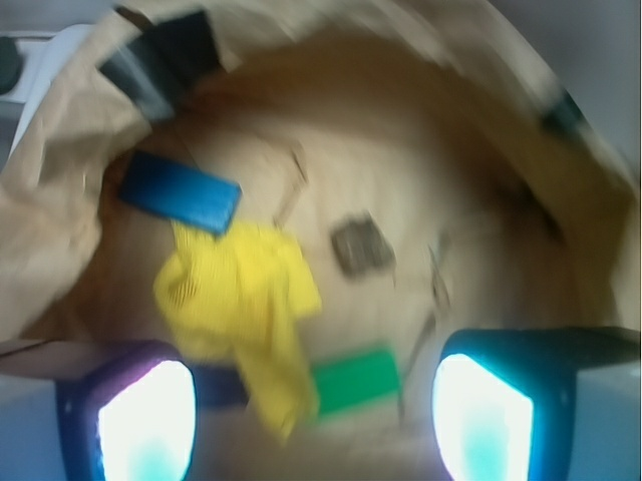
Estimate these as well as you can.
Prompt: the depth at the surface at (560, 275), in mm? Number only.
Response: 170

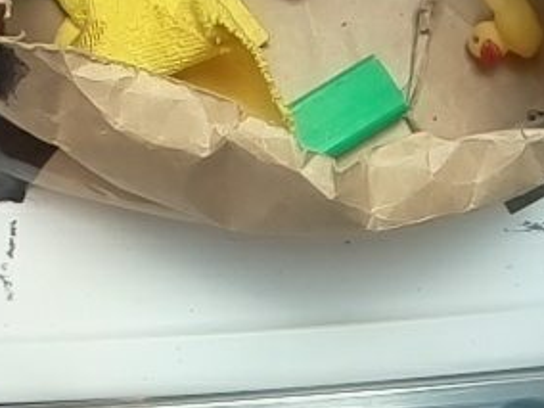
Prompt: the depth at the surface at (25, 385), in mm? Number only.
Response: 268

